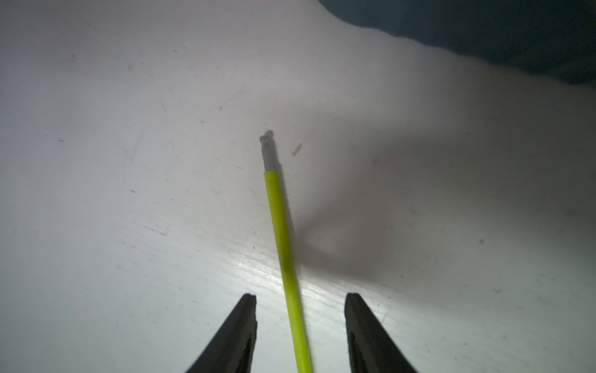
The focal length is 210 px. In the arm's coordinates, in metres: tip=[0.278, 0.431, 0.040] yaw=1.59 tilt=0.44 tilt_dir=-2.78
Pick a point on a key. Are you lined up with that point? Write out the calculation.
Key: at (281, 232)
Spot straight below the gripper: (307, 274)
Offset right in the image ≈ -0.015 m
Offset up in the image ≈ 0.023 m
Image right, in the arm's axes = (cos(yaw), sin(yaw)) = (cos(1.59), sin(1.59)) = (-0.019, 1.000)
Image up, in the arm's axes = (-sin(yaw), cos(yaw)) = (-1.000, -0.019)
Move = offset right × image right + offset up × image up = -0.015 × (-0.019, 1.000) + 0.023 × (-1.000, -0.019) = (-0.023, -0.015) m
Goal = tip + move = (0.278, 0.431) + (-0.023, -0.015) = (0.255, 0.416) m
Length of the move = √((-0.023)² + (-0.015)²) = 0.027 m
Lined up (within 0.02 m)? 0.027 ≥ 0.02, so no
